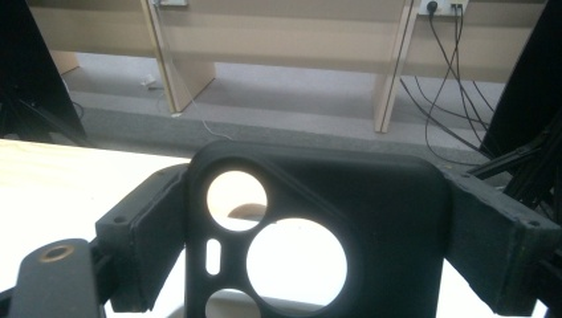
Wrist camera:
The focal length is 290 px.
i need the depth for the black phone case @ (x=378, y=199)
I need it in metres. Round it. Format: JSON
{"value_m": 0.08}
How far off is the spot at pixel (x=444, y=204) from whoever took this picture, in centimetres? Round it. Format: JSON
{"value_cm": 8}
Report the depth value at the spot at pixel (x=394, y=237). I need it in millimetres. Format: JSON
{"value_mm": 84}
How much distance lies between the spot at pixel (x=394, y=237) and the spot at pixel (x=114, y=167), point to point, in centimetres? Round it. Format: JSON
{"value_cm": 35}
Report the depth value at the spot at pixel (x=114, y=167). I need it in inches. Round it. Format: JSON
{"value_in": 14}
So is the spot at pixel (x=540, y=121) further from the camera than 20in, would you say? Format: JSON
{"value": true}
